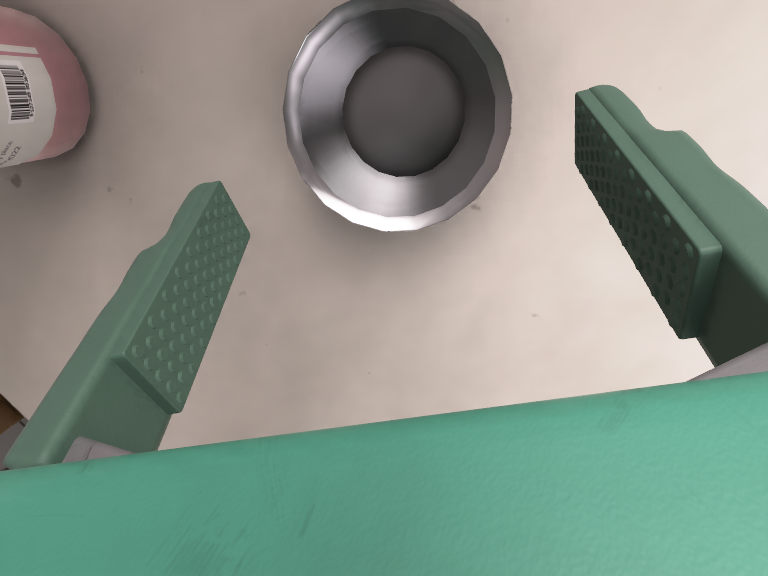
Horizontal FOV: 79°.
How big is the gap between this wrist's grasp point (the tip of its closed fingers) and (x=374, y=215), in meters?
0.037

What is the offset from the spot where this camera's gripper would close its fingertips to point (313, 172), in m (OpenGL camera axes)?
(-0.029, 0.008, -0.032)

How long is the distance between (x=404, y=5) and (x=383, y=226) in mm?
73

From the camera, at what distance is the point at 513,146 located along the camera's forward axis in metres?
0.203

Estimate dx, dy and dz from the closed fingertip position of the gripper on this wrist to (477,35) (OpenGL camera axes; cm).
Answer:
(2.7, 4.6, -0.8)

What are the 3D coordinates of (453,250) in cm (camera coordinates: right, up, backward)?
(3.3, 1.8, -22.4)

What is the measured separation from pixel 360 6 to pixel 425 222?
74mm

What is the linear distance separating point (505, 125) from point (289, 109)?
2.97 inches

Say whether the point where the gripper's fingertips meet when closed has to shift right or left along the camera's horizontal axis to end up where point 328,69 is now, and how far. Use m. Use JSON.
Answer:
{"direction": "left", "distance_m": 0.024}

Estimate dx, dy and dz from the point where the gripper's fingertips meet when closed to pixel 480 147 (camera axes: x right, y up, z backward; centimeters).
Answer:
(3.3, 1.7, -3.1)

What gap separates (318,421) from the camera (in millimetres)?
273

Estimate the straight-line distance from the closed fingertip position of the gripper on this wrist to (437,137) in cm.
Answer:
7.2

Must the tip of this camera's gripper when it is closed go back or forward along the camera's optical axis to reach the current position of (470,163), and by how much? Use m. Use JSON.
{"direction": "forward", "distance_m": 0.036}

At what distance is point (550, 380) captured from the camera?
0.247 m

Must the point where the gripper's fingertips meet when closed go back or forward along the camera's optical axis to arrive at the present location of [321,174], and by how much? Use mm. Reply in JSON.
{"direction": "forward", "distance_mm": 34}

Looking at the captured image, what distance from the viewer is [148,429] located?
0.331ft

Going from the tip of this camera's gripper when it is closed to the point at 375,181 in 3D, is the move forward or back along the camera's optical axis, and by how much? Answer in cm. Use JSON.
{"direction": "forward", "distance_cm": 6.1}

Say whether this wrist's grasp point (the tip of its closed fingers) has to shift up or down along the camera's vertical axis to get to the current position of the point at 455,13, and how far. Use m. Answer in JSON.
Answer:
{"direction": "up", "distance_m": 0.052}

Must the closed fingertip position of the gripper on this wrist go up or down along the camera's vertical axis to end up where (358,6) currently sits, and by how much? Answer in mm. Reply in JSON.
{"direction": "up", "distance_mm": 55}

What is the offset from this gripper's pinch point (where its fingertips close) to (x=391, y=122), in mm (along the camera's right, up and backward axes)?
(0, 37, -61)
